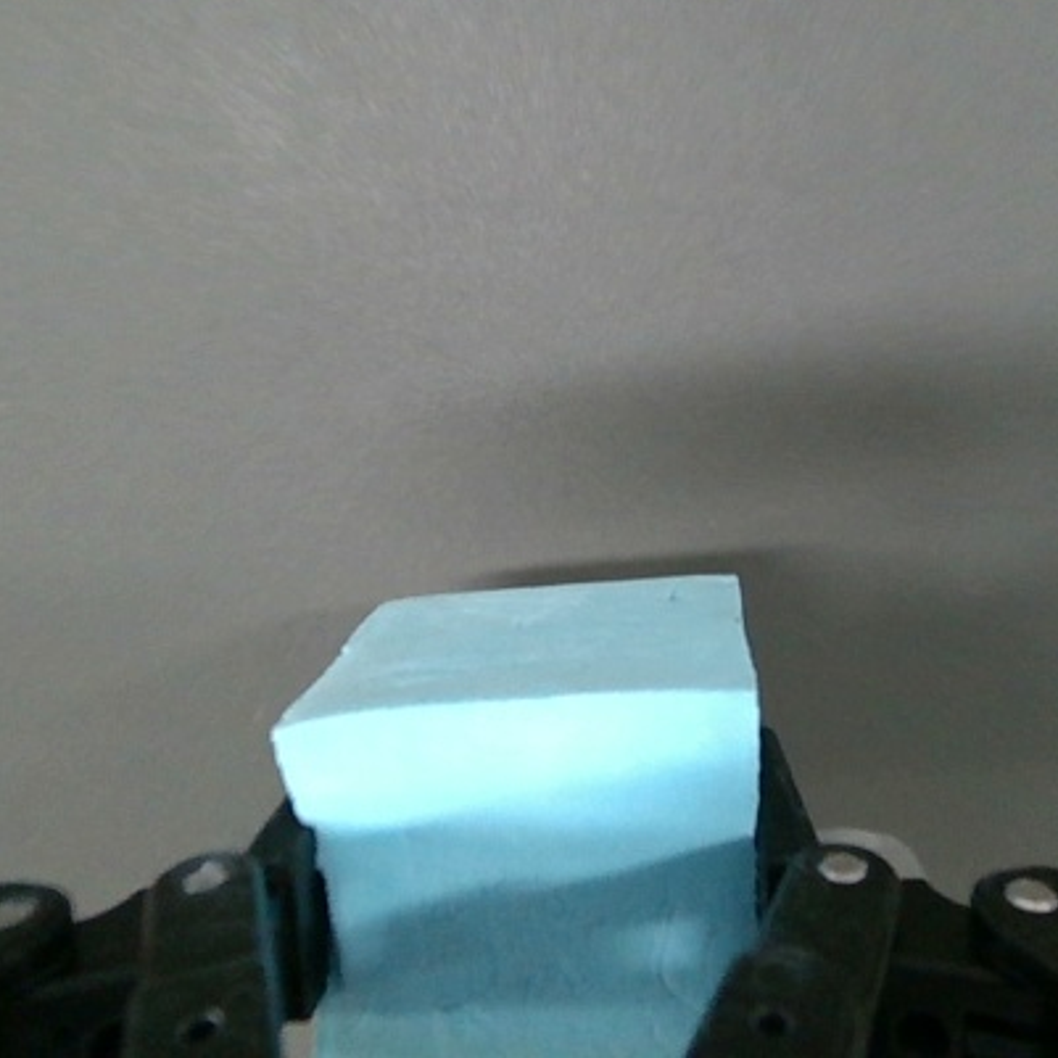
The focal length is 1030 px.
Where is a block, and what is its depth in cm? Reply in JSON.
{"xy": [521, 769], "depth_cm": 13.1}
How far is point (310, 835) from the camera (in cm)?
13.0
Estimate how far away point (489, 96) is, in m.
0.202
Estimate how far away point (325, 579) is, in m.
0.219
